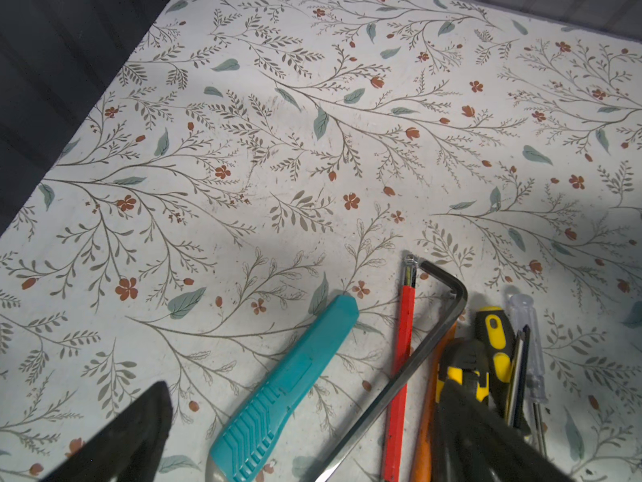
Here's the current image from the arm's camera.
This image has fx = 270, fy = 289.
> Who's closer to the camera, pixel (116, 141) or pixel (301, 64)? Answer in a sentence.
Pixel (116, 141) and pixel (301, 64) differ in depth, and the closer of them is pixel (116, 141).
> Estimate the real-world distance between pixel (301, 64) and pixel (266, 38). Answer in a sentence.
Measured in 3D, the distance from pixel (301, 64) to pixel (266, 38) is 5.8 centimetres.
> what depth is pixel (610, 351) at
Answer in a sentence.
The depth at pixel (610, 351) is 24.1 centimetres.
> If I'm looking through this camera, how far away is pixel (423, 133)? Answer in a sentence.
Along the camera's viewing axis, pixel (423, 133) is 30.1 centimetres out.
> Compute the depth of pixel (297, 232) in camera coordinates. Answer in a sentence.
Measured from the camera, pixel (297, 232) is 25.0 centimetres away.
